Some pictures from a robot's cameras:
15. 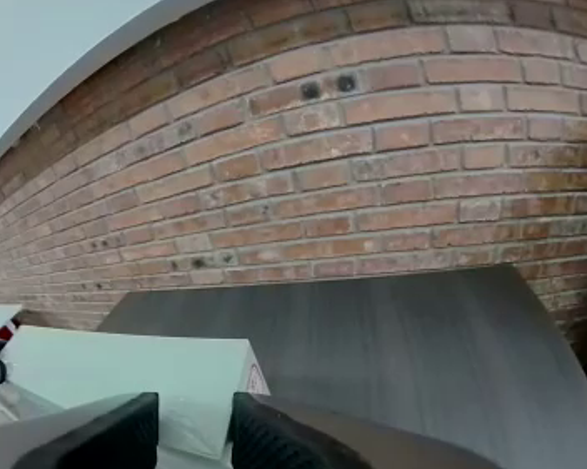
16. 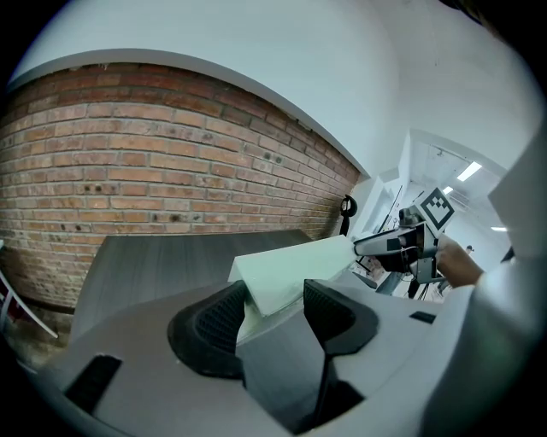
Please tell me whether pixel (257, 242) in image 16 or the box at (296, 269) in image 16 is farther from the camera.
pixel (257, 242) in image 16

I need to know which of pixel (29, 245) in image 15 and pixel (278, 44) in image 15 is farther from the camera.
pixel (29, 245) in image 15

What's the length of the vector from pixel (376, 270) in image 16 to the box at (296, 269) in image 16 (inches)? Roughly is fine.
114 in

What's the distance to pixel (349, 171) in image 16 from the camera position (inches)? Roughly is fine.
43 in

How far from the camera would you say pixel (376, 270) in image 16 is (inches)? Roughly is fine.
79 in

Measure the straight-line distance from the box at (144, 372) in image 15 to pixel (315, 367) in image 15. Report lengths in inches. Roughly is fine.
17 in

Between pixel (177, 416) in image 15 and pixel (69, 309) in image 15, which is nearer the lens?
pixel (177, 416) in image 15

